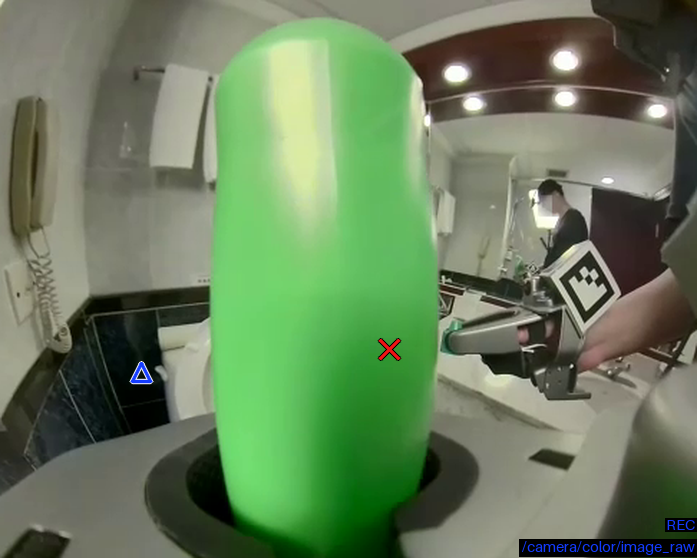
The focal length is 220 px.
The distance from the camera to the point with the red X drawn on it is 5.0 centimetres.
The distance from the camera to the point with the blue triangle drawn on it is 53.4 centimetres.
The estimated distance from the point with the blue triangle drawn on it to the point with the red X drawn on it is 96.5 centimetres.
